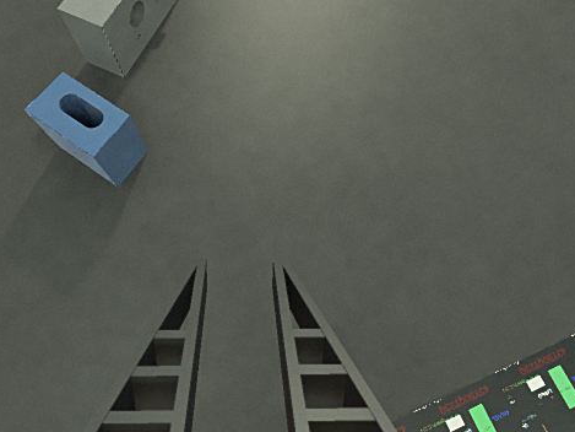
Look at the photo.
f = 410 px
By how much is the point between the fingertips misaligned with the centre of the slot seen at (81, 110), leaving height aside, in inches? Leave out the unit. 6.9
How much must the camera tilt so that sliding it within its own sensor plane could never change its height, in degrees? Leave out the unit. 17
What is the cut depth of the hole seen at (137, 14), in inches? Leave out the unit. 0.4
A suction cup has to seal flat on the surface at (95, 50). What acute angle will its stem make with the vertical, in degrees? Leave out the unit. 90
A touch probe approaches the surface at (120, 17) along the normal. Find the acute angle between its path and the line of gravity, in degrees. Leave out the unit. 90
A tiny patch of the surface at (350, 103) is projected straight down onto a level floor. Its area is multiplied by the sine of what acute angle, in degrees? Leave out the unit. 90
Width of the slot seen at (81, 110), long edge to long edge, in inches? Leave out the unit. 0.6
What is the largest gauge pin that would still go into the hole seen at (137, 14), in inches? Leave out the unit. 0.9
